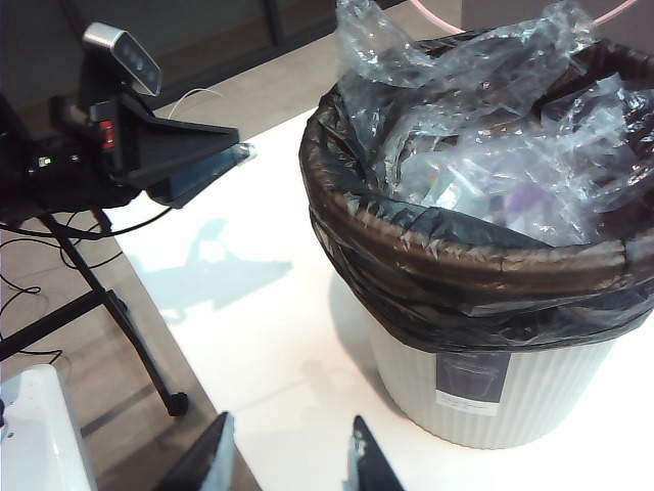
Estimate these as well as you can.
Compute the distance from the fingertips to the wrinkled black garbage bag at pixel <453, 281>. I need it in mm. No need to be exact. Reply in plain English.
About 132 mm straight-line.
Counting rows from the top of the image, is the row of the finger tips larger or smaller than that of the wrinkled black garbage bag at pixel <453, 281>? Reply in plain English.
The row number is larger for the finger tips.
